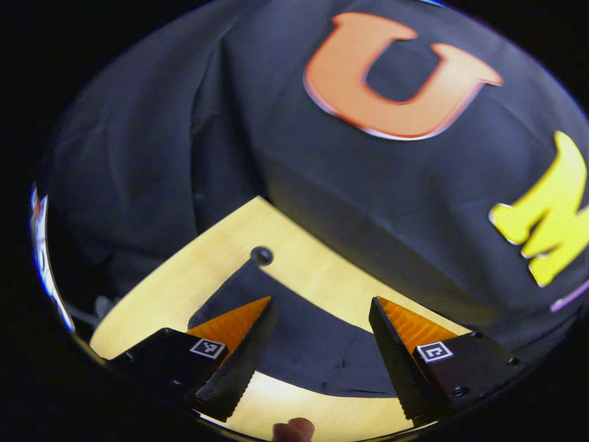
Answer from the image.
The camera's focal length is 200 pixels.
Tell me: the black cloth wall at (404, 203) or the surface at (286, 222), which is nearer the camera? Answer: Closer: the black cloth wall at (404, 203)
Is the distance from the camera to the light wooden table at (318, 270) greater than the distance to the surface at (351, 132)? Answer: yes
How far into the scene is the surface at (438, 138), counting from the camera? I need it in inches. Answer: 8.3in, roughly.
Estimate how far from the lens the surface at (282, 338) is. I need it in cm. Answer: It's 32.0cm away.
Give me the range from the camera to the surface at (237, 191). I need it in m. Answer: 0.633m.
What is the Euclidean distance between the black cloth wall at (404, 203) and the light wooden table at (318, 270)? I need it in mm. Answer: About 277mm apart.
